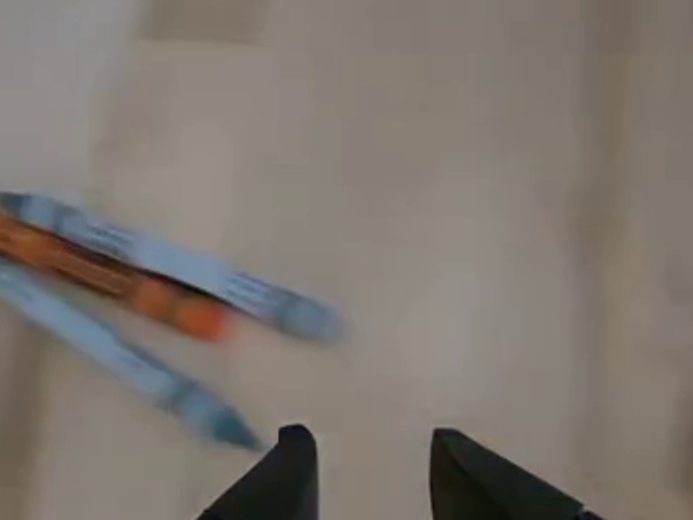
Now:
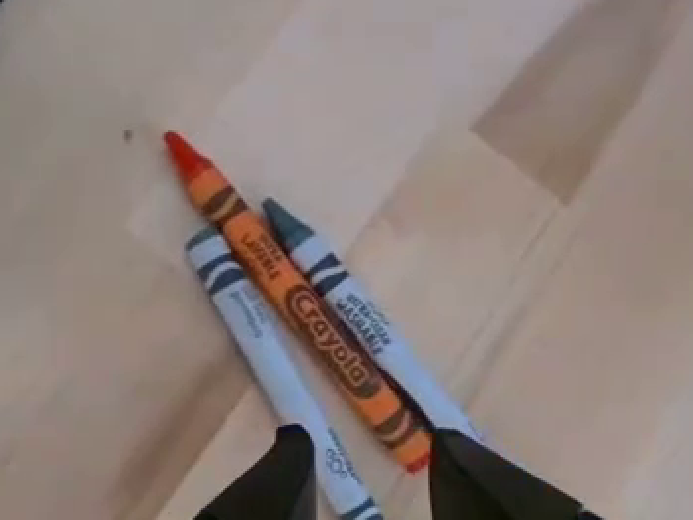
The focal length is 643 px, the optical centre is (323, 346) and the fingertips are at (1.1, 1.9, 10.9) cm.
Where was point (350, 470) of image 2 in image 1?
[147, 362]
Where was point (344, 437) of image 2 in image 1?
[136, 339]
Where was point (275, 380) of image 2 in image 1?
[62, 325]
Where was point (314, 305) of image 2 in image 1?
[63, 251]
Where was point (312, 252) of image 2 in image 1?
[42, 211]
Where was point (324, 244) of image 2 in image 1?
[47, 200]
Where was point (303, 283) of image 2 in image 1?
[44, 239]
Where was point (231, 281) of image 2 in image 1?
out of view
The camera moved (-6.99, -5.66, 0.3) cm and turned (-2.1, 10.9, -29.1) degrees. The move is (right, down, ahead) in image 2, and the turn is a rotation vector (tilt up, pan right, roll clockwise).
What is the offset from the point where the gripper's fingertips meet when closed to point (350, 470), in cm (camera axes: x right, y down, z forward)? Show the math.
In image 1: (147, 362)
Lens distortion: small
Corrected for the turn = (147, 362) rotated by (2.1, -10.9, 29.1) degrees = (33, 213)
Disparity in x = 33 - 350 = -317 px
Pixels from centre = 33 - 323 = -290 px
Depth = (focal length · move right - pixels from centre · move ahead) / disparity = (643 · (-6.99) - (-290) · 0.3) / (-317) = (-4494.57 - (-87)) / (-317) = -4407.57 / (-317) = 13.9 cm
Right of the camera = (x - centre x) · depth / focal length = (350 - 323) · 13.9 / 643 = 0.6 cm
Down from the camera = (y - centre y) · depth / focal length = (470 - 346) · 13.9 / 643 = 2.7 cm
Offset = (right, down, depth) - fingertips = (0.6, 2.7, 13.9) - (1.1, 1.9, 10.9) = (-0.5, 0.8, 3.0) cm
Between the fingers? no
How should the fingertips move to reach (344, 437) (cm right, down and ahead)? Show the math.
In image 1: (136, 339)
Lens distortion: small
Corrected for the turn = (136, 339) rotated by (2.1, -10.9, 29.1) degrees = (34, 186)
Disparity in x = 34 - 344 = -310 px
Pixels from centre = 34 - 323 = -289 px
Depth = (focal length · move right - pixels from centre · move ahead) / disparity = (643 · (-6.99) - (-289) · 0.3) / (-310) = (-4494.57 - (-86.7)) / (-310) = -4407.87 / (-310) = 14.2 cm
Right of the camera = (x - centre x) · depth / focal length = (344 - 323) · 14.2 / 643 = 0.5 cm
Down from the camera = (y - centre y) · depth / focal length = (437 - 346) · 14.2 / 643 = 2.0 cm
Offset = (right, down, depth) - fingertips = (0.5, 2.0, 14.2) - (1.1, 1.9, 10.9) = (-0.6, 0.1, 3.3) cm
Between the fingers? no
